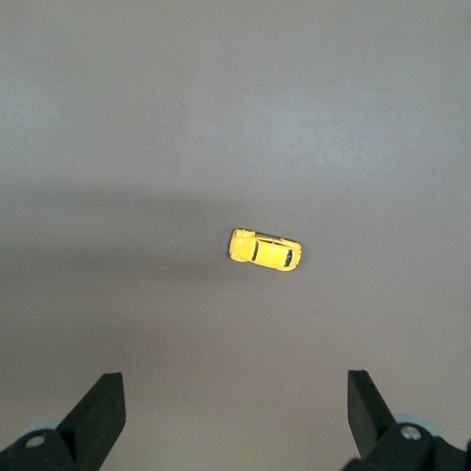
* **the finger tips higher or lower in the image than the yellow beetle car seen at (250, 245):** Lower.
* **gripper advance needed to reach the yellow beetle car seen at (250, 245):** 39.8 centimetres.
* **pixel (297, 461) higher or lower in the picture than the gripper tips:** Lower.
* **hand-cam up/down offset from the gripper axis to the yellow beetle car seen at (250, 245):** Up 0.1 centimetres.
